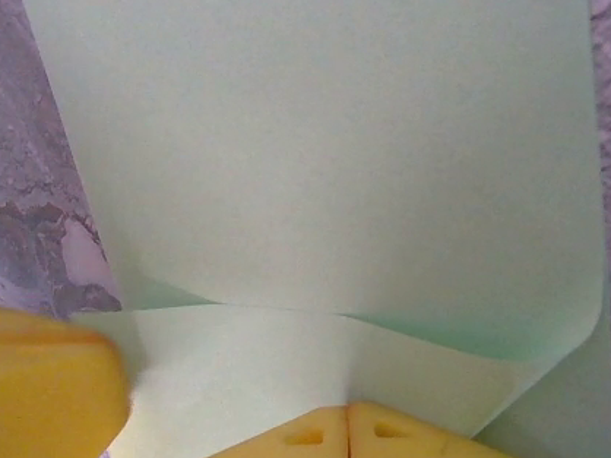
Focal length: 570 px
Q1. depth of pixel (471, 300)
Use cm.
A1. 7.2 cm

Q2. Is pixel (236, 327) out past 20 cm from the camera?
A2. no

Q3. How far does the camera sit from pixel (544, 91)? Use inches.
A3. 2.3 in

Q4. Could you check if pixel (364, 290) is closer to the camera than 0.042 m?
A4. no

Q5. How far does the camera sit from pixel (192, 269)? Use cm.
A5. 10.7 cm

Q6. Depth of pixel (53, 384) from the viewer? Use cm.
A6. 9.7 cm

